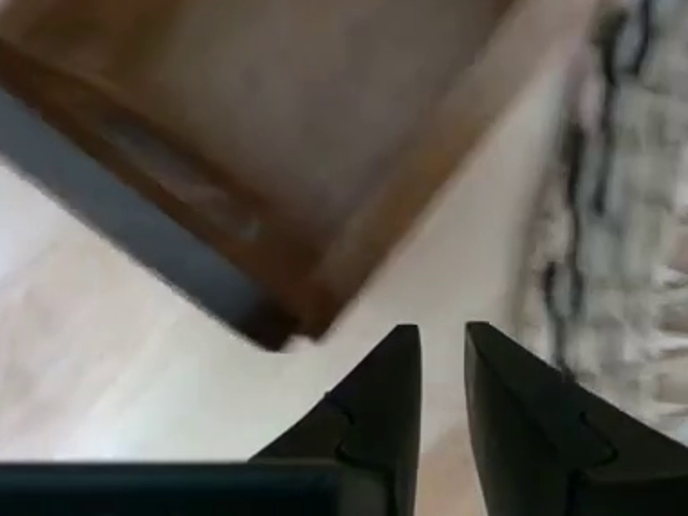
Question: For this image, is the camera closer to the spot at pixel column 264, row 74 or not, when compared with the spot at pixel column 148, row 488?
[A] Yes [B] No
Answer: B

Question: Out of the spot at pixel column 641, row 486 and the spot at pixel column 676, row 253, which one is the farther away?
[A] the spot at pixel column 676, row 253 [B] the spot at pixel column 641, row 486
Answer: A

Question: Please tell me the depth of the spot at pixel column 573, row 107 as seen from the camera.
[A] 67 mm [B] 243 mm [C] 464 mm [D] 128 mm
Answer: D

